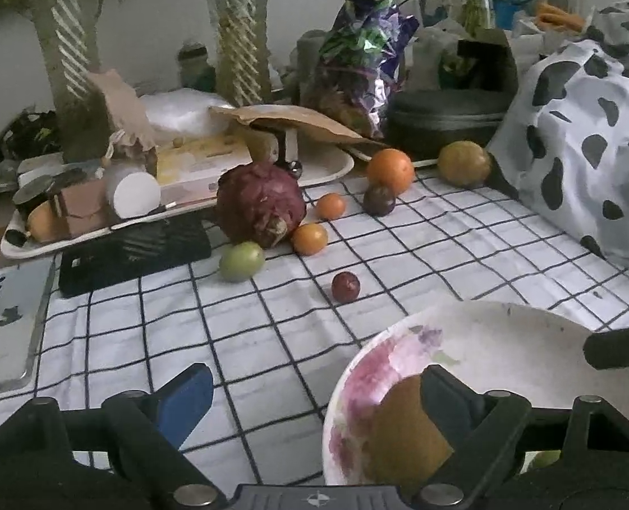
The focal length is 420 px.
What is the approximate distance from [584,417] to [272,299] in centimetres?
25.7

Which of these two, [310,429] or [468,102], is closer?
[310,429]

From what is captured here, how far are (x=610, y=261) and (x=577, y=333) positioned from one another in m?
0.178

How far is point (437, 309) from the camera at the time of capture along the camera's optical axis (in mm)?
254

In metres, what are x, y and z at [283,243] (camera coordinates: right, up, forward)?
(-0.028, 0.010, 0.377)

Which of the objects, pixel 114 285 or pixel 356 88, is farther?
pixel 356 88

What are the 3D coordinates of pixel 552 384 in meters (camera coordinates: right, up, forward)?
(0.151, -0.081, 0.224)

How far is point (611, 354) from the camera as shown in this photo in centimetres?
15.0

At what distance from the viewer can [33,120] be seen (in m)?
0.664

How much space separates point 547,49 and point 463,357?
566mm

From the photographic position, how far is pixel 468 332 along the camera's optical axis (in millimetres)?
253

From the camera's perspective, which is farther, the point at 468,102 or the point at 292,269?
the point at 468,102

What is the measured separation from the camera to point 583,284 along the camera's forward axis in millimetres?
314

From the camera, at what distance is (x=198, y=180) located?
0.429 meters

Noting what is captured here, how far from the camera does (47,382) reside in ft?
0.793

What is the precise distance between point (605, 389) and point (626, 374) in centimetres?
1.7

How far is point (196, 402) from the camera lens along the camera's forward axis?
0.121 m
